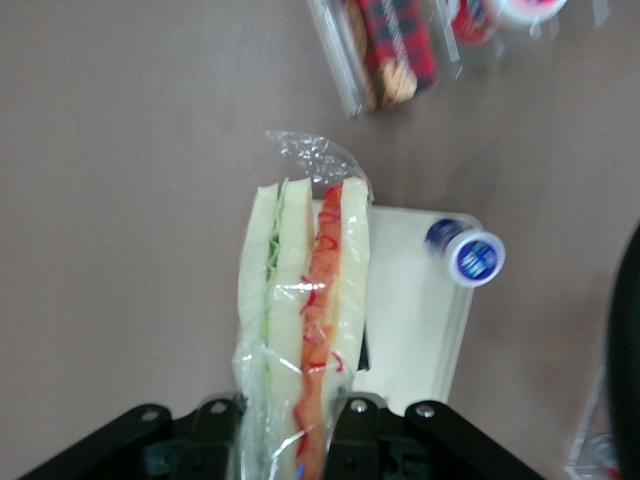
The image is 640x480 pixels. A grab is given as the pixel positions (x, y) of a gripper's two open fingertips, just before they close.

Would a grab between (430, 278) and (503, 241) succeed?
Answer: Yes

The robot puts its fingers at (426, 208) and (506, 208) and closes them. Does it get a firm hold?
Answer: No

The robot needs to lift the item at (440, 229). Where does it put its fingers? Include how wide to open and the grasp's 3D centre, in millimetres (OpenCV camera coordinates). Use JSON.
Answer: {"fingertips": [[440, 280], [487, 220]], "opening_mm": 78, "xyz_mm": [145, 11, 401]}

